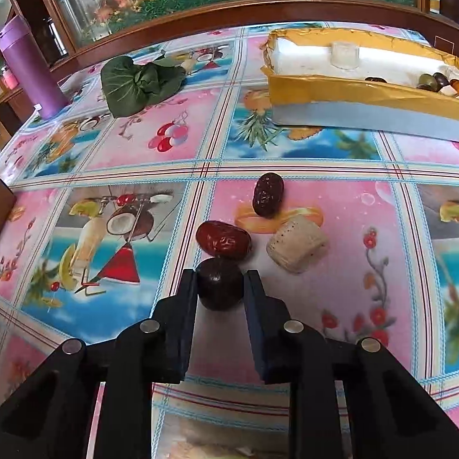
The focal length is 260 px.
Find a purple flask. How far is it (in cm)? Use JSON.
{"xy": [29, 68], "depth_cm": 31.3}
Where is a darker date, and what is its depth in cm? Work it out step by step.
Position in the image: (267, 194)
Opposite edges: (264, 217), (273, 172)
Size in the image = sqrt((273 - 264)^2 + (217 - 172)^2) = 46 px
True size ≈ 2.8 cm
Distance = focal length * true size / size in the image = 260 * 2.8 / 46 = 15.8 cm
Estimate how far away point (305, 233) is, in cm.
11.6
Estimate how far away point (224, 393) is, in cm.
10.1
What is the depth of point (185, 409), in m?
0.099
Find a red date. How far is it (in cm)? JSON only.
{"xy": [223, 239], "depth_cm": 13.3}
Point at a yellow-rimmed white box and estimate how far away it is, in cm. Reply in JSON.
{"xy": [368, 97], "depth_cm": 15.2}
